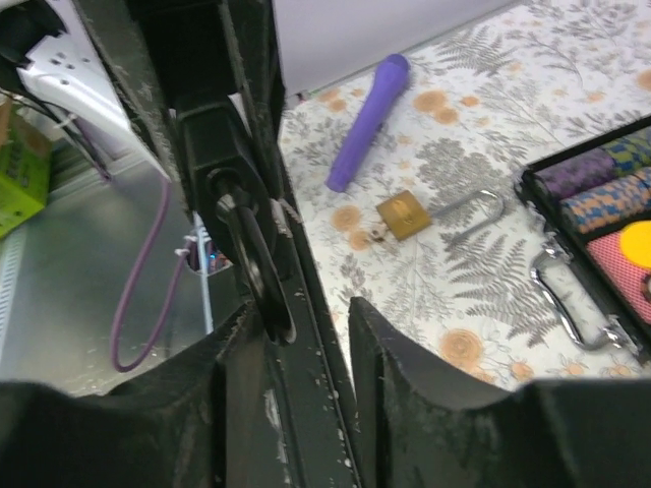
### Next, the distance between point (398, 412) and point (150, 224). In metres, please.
Looks like 0.662 metres.

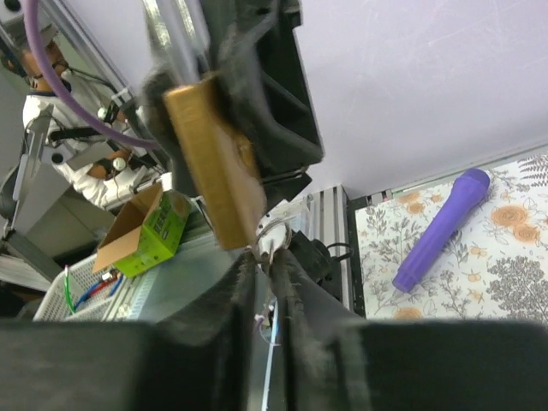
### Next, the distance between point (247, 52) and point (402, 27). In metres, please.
Looks like 0.580 metres.

